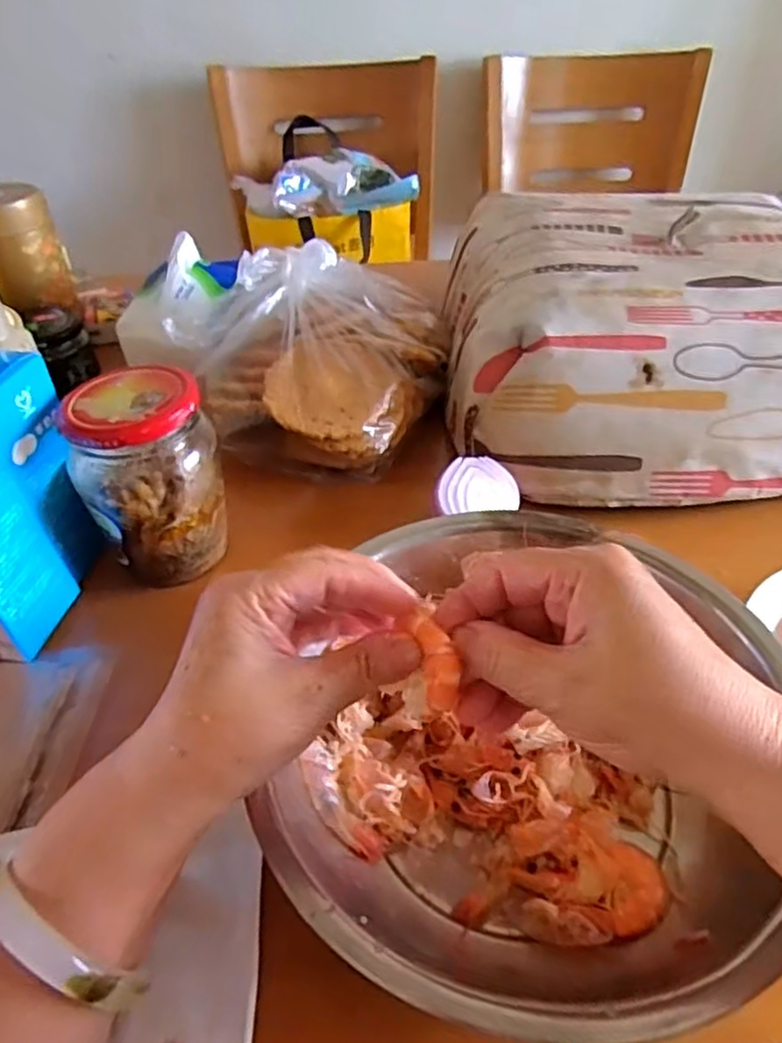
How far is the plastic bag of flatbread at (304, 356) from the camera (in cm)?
57.8
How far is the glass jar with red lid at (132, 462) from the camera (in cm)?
45.5
